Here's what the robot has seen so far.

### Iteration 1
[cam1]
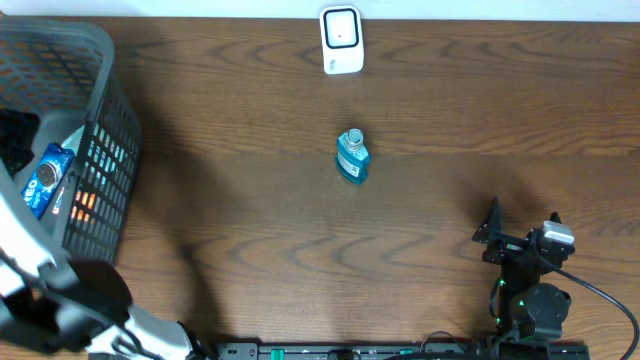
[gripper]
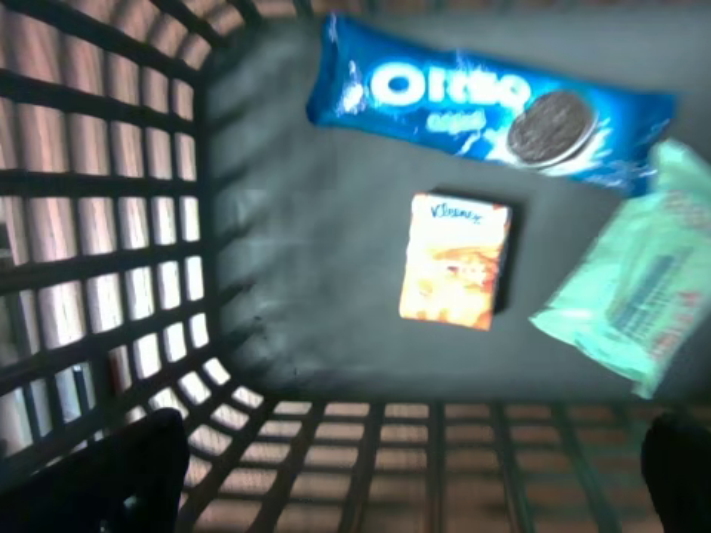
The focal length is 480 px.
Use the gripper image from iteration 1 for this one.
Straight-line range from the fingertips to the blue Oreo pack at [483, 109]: 8.4in.

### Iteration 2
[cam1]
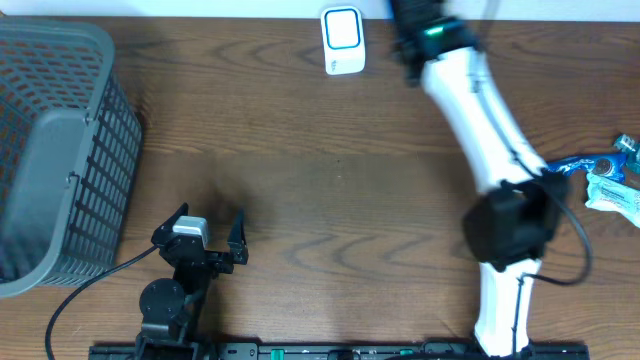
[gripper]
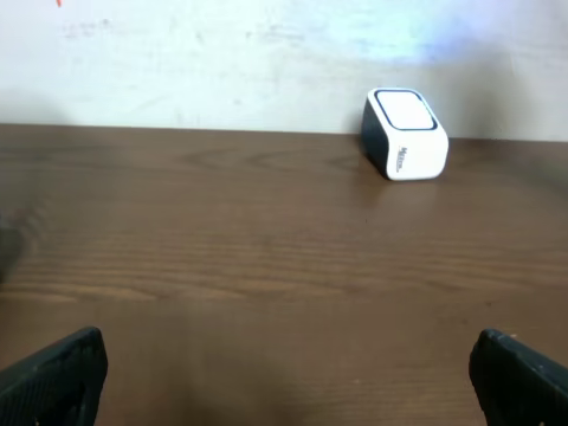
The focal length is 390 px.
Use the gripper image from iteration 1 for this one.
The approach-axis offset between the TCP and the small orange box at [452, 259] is 6.9in.

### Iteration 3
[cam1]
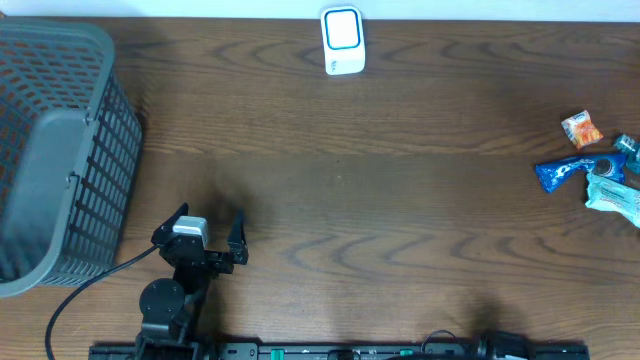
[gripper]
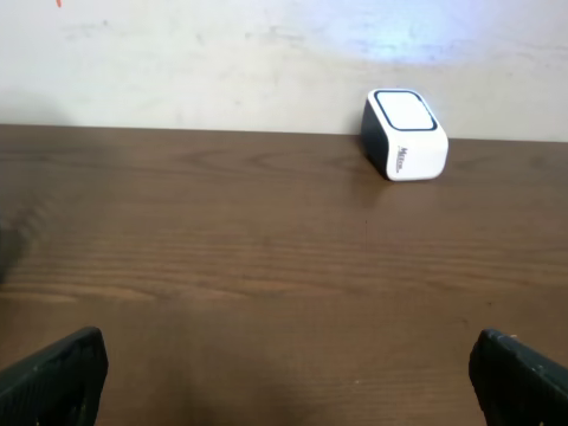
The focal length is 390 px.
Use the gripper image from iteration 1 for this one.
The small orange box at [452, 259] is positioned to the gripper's right.
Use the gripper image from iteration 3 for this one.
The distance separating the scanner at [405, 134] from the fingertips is 17.5in.
